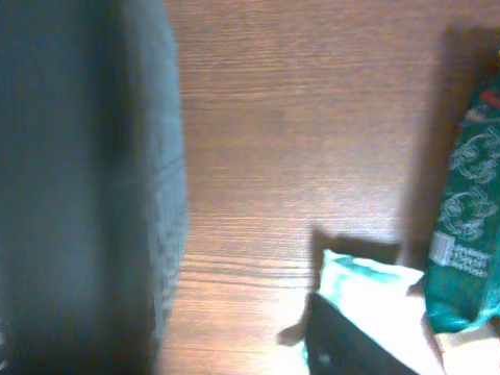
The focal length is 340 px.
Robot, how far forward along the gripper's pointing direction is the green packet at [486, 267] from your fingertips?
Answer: About 4.9 inches.
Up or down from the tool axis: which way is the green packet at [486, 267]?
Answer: Down.
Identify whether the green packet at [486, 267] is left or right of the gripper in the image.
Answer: Right.
